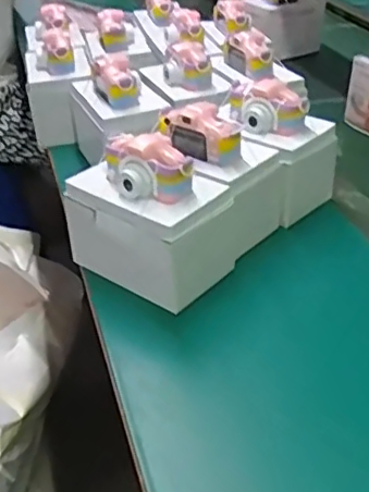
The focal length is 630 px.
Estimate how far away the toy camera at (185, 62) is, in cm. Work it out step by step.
Endpoints: (163, 65), (211, 65)
Actual size ≈ 6.3 cm
Size in pixels = 211 − 163 = 48 px
Distance from the camera = focal length × actual size / size in pixels = 630 × 6.3 / 48 = 82.7 cm
